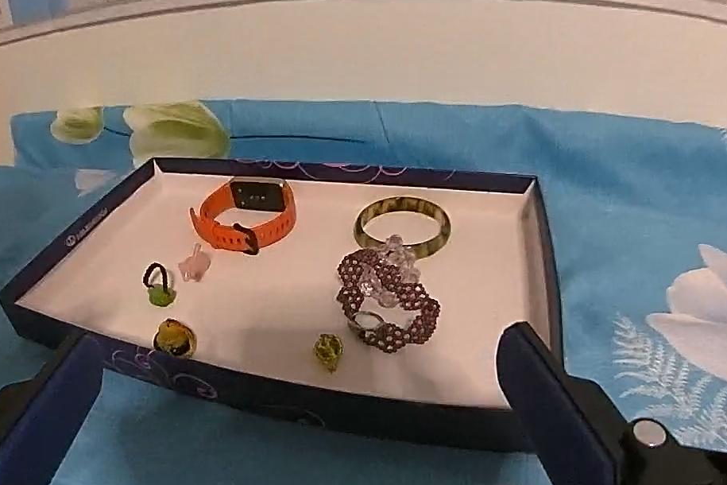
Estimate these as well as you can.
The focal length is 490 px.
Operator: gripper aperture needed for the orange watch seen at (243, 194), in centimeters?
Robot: 6.9 cm.
